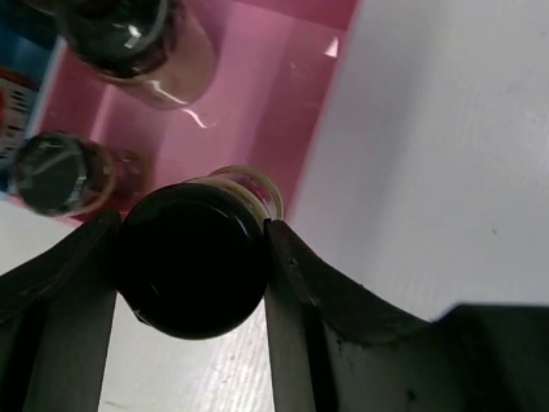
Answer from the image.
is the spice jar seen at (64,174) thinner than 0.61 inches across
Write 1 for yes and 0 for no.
0
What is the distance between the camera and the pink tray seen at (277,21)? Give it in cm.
33.3
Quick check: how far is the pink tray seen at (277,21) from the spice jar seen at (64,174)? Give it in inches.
6.9
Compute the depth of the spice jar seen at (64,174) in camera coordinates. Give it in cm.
23.9
